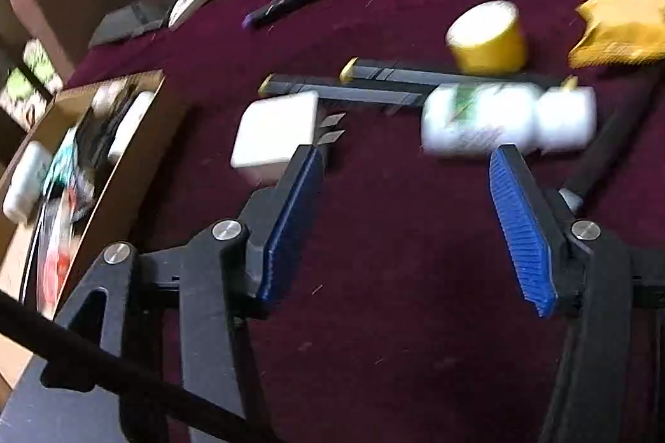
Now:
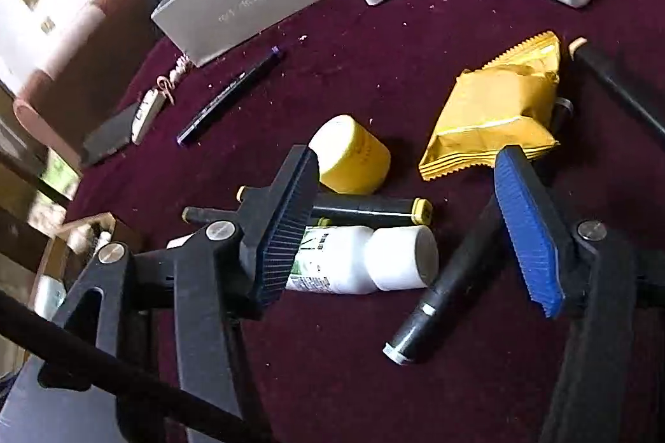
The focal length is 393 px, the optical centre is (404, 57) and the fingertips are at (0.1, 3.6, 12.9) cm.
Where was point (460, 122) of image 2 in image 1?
[613, 16]
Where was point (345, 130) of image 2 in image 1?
[506, 12]
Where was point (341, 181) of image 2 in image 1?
[491, 56]
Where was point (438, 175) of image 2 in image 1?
[583, 65]
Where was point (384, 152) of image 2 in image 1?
[525, 42]
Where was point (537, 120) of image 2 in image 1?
out of view
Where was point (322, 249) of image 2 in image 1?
[493, 100]
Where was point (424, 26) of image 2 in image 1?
out of view
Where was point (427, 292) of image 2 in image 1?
[584, 155]
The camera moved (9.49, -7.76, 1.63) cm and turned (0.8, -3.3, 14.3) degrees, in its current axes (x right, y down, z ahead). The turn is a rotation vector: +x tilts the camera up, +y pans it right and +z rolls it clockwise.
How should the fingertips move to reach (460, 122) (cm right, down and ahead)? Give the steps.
In image 1: (613, 16)
Lens distortion: too large to triangulate
Estimated depth ≈ 17.4 cm
Right of the camera = (x - centre x) * depth / focal length = (460 - 404) * 17.4 / 393 = 2.5 cm
Down from the camera = (y - centre y) * depth / focal length = (122 - 57) * 17.4 / 393 = 2.9 cm
From the fingertips = (right, down, depth) - fingertips = (2.5, 2.9, 17.4) - (0.1, 3.6, 12.9) = (2.4, -0.7, 4.5) cm
Between the fingers? no
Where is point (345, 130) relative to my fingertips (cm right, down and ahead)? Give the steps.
In image 1: (506, 12)
Lens distortion: small
With the camera's turn undone = (506, 12) rotated by (-0.8, 3.3, -14.3) degrees = (516, -10)
Disparity in x = 516 - 345 = 171 px
Pixels from centre = 516 - 404 = 112 px
Depth = (focal length * move right - pixels from centre * move ahead) / disparity = (393 * 9.49 - 112 * 1.63) / 171 = (3729.57 - 182.56) / 171 = 3547.01 / 171 = 20.7 cm
Right of the camera ≈ -3.2 cm
Down from the camera ≈ 4.0 cm
From the fingertips = (right, down, depth) - fingertips = (-3.2, 4.0, 20.7) - (0.1, 3.6, 12.9) = (-3.3, 0.4, 7.8) cm
Between the fingers? no
